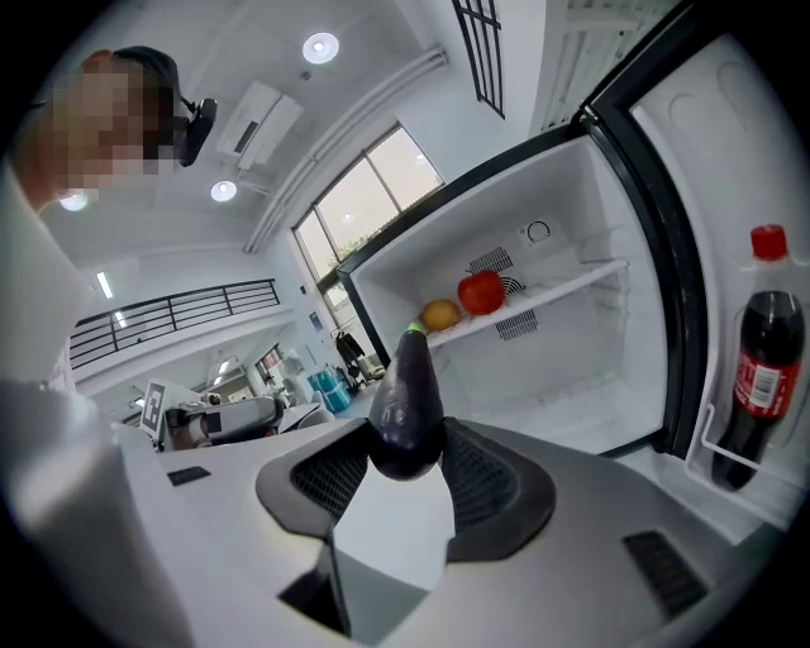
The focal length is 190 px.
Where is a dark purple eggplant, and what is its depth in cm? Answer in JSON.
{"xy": [406, 444], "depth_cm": 7.9}
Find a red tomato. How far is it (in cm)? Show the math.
Position in the image: (482, 295)
Edge pixels: (461, 300), (503, 286)
Apparent span = √((503 - 461)² + (300 - 286)²) = 44 px
Real span ≈ 7.1 cm
Distance from the camera = focal length · real span / apparent span = 190 · 7.1 / 44 = 30.7 cm
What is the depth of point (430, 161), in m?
2.431
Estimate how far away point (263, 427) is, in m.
0.145
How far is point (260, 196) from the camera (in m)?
3.347
